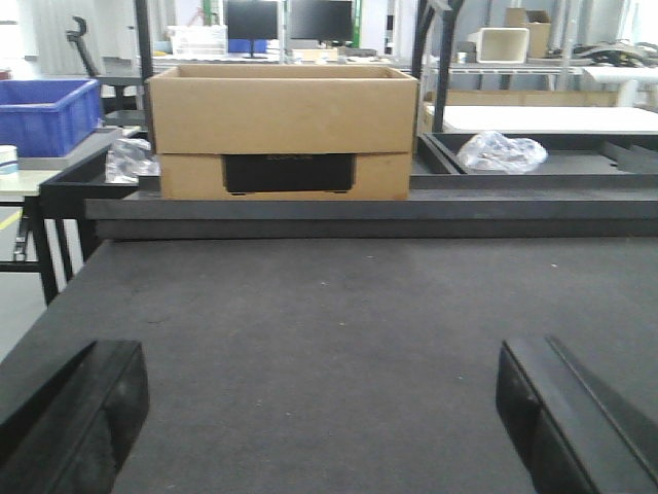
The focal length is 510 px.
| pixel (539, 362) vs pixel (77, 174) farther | pixel (77, 174) |
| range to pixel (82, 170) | 1389 mm |
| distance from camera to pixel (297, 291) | 767 mm |
